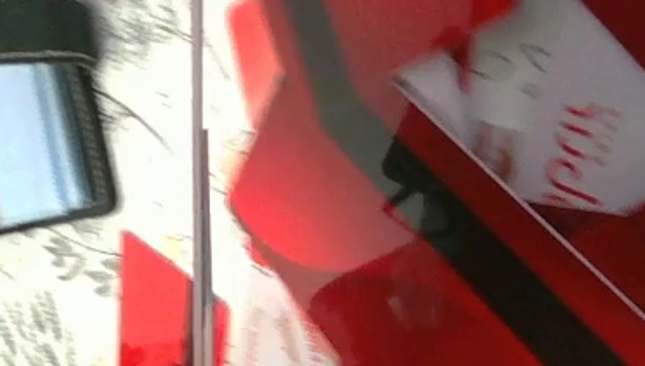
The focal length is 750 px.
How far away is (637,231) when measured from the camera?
11.1 cm

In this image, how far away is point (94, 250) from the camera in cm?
23.8

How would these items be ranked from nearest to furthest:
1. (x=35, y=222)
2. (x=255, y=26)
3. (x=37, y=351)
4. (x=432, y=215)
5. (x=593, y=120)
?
(x=593, y=120)
(x=432, y=215)
(x=255, y=26)
(x=35, y=222)
(x=37, y=351)

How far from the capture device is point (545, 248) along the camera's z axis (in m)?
0.120

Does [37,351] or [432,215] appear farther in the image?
[37,351]

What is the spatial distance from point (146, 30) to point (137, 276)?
74 millimetres

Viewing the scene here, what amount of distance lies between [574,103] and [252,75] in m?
0.072

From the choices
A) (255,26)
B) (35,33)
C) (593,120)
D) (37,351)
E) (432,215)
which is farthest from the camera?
(37,351)

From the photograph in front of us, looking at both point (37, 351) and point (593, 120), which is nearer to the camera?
point (593, 120)

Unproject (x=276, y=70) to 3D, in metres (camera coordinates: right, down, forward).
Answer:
(-0.010, -0.024, 0.157)

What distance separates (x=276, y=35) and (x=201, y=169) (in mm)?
42

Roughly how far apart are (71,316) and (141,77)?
107mm

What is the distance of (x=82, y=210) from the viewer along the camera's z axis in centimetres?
22.6

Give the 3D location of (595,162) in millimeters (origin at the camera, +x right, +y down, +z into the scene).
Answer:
(38, -3, 114)

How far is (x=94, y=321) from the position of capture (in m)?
0.248

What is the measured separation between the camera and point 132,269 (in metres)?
0.222

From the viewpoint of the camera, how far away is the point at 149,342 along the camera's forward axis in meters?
0.220

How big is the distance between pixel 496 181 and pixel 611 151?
18 mm

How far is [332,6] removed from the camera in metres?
0.143

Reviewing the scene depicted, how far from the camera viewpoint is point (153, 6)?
0.191 meters

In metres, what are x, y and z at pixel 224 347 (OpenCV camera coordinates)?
(-0.026, 0.043, 0.191)

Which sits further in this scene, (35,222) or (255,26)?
(35,222)

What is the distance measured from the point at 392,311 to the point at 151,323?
99mm
